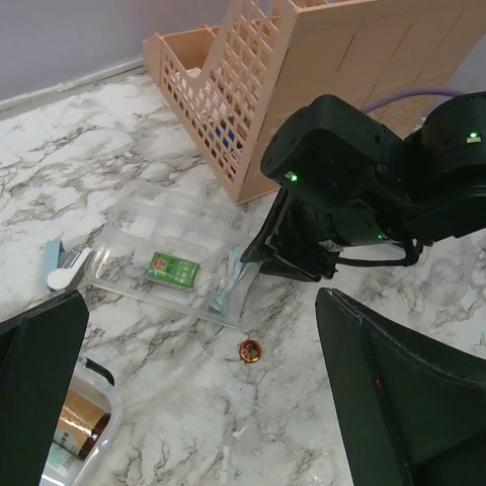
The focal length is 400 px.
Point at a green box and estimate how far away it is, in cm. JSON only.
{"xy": [174, 268], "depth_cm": 47.1}
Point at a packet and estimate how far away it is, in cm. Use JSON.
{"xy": [226, 288], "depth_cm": 48.7}
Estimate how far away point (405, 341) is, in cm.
9.1
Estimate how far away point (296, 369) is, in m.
0.456
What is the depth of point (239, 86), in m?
0.442
